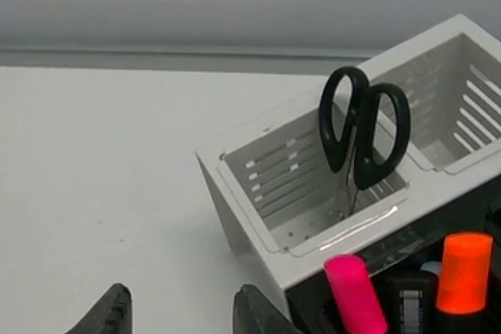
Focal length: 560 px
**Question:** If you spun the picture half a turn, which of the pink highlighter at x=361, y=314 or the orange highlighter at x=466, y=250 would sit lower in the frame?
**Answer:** the orange highlighter

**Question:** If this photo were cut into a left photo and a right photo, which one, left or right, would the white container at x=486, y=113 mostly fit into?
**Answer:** right

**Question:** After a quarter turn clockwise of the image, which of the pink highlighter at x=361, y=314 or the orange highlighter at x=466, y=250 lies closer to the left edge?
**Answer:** the pink highlighter

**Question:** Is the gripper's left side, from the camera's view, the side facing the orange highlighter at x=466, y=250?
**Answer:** no

